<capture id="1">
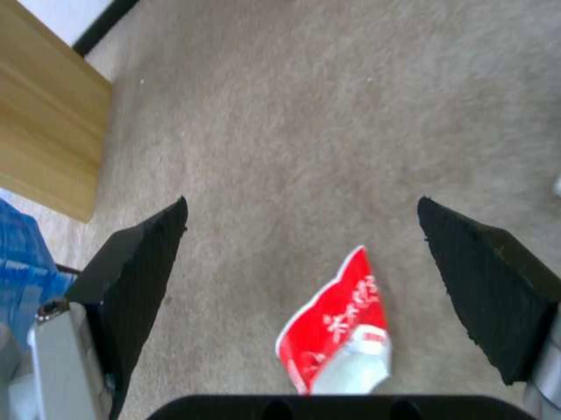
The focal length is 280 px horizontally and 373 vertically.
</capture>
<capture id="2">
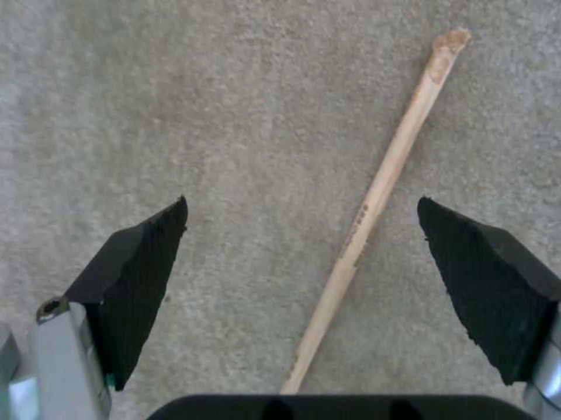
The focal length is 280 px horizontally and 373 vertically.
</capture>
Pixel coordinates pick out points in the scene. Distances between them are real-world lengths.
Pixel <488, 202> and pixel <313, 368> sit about 141 millimetres from each other.
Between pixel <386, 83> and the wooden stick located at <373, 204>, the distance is 58 millimetres.
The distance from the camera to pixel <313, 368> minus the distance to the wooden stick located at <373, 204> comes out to 30 millimetres.
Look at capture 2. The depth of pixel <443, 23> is 167 millimetres.
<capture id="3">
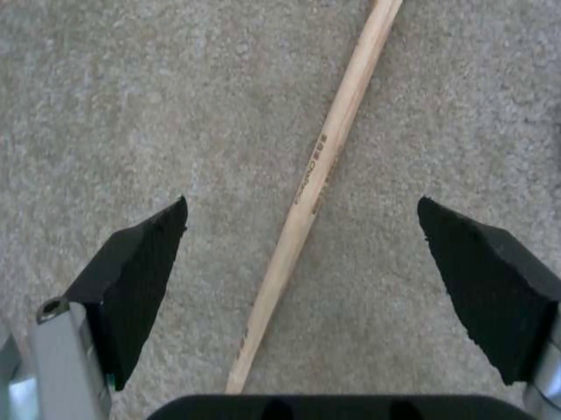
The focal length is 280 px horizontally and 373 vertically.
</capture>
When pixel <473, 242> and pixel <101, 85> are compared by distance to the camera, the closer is pixel <473, 242>.
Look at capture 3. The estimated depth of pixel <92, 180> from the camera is 169 millimetres.
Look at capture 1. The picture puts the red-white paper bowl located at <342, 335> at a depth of 307 millimetres.
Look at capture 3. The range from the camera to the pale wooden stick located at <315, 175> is 142 millimetres.
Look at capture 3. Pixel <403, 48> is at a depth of 146 millimetres.
